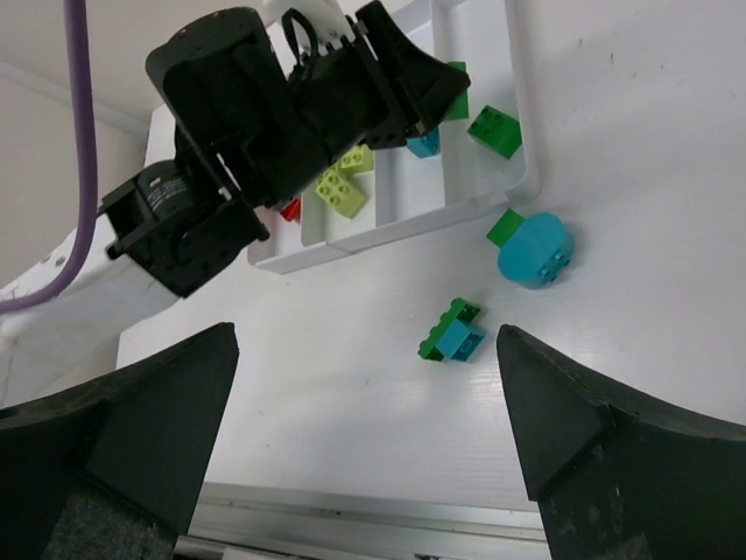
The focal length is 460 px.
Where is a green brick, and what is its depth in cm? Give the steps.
Location: (495, 128)
Opposite edges: (488, 147), (507, 115)
Size in pixels = sqrt((507 - 488)^2 + (147 - 115)^2) = 37 px
Real size: about 3.4 cm
Depth = focal length * real size / size in pixels = 460 * 3.4 / 37 = 42.3 cm
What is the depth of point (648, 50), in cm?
37.9
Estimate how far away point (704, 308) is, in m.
0.32
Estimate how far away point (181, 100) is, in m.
0.24
